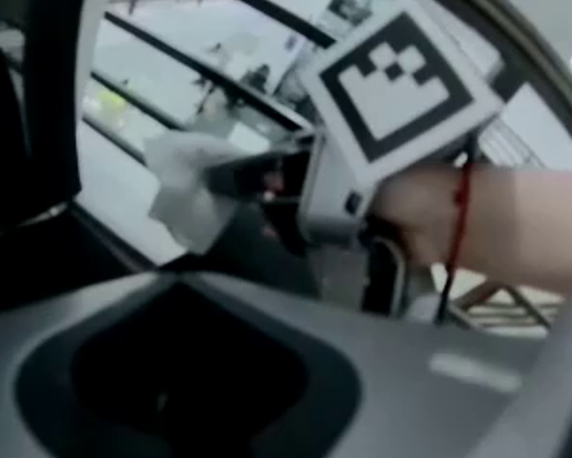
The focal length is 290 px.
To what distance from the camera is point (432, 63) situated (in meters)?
0.112

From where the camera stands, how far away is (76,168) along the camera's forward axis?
10.52 inches

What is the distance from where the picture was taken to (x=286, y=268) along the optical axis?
30.2cm

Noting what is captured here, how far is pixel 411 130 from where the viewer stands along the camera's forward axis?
0.120 m

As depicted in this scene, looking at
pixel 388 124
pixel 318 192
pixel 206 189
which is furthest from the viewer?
pixel 206 189

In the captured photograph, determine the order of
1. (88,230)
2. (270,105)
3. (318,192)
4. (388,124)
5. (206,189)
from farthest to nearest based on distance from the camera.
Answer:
(270,105), (88,230), (206,189), (318,192), (388,124)

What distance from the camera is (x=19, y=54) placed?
0.133 m

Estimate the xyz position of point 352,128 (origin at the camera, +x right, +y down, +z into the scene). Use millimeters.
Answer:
(31, -43, 128)

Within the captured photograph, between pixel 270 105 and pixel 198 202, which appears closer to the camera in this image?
pixel 198 202

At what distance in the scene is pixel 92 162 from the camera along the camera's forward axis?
2.459ft

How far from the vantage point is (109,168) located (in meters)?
0.781

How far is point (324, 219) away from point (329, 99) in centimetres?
5.6

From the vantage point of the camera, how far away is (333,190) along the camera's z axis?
14.1 cm

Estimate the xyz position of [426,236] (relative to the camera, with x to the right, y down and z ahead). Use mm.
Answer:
(76, 7, 164)

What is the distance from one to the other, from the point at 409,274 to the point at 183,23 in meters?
2.717

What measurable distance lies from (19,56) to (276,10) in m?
0.432

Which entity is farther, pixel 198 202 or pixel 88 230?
pixel 88 230

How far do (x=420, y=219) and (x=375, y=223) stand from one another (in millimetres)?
24

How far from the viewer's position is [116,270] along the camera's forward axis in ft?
1.170

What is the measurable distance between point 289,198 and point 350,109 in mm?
66

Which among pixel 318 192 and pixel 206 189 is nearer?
pixel 318 192

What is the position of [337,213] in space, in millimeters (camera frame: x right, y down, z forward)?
(24, -7, 141)

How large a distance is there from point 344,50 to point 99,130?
790 millimetres
